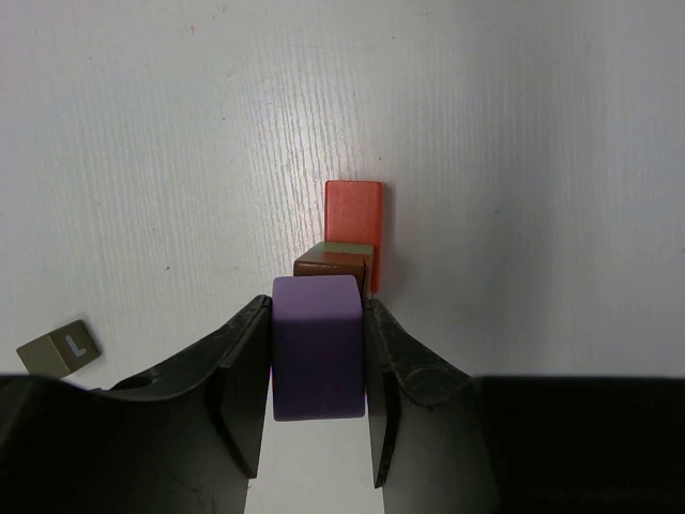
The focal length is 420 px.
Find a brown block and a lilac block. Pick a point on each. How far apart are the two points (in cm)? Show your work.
Brown block: pixel (315, 262), depth ≈ 16.5 cm
Lilac block: pixel (317, 315), depth ≈ 13.2 cm
Gap across the image ≈ 1.6 cm
Depth gap = 16.5 - 13.2 = 3.3 cm
Total distance = sqrt(gap across the image^2 + depth gap^2) = sqrt(1.6^2 + 3.3^2) = 3.7 cm
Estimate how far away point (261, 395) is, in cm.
12.1
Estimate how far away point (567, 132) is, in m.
0.224
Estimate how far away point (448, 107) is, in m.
0.229
